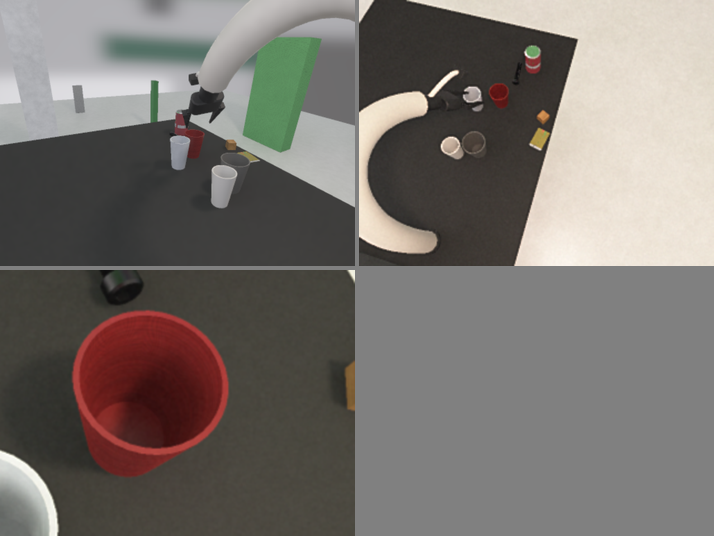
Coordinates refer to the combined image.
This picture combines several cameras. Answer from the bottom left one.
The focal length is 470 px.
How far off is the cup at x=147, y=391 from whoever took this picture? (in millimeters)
317 mm

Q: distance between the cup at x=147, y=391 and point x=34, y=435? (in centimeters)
8.0 cm

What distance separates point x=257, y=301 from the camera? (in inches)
15.6 in

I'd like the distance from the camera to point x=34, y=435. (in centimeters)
31.4 cm

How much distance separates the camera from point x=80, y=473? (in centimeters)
31.1 cm

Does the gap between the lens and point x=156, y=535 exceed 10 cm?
yes

